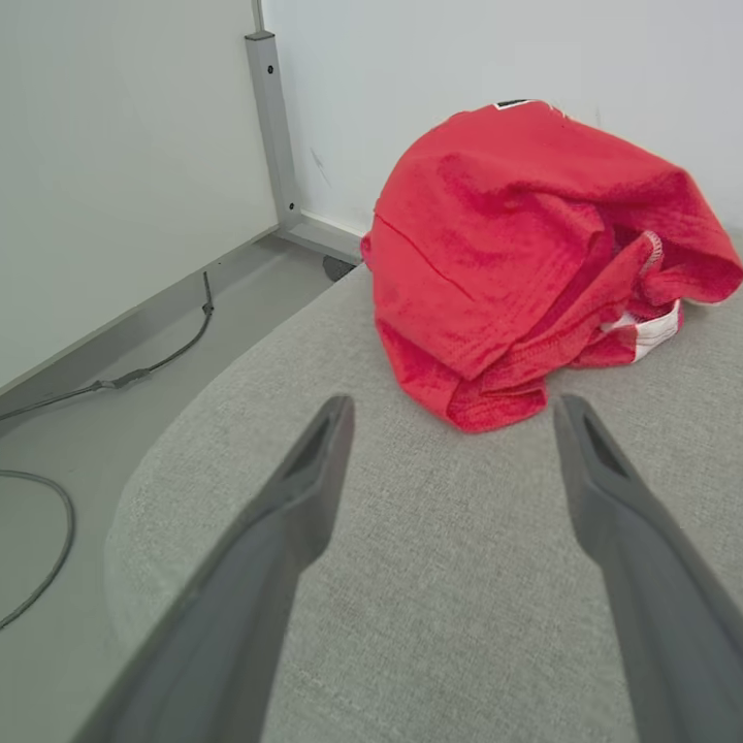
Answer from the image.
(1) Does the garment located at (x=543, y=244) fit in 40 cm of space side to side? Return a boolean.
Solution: true
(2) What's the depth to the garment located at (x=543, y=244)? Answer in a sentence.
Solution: The range from the camera to the garment located at (x=543, y=244) is 27.0 cm.
